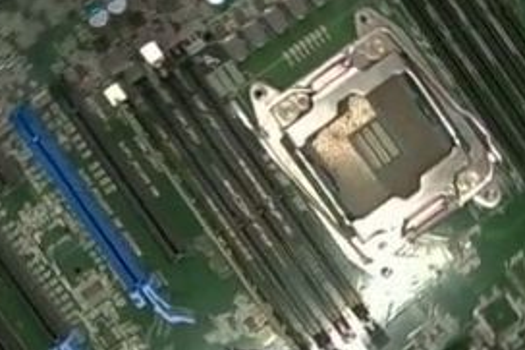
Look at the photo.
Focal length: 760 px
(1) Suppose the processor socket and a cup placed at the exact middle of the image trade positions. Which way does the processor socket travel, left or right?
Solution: left
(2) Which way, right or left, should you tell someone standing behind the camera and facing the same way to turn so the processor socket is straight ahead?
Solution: right
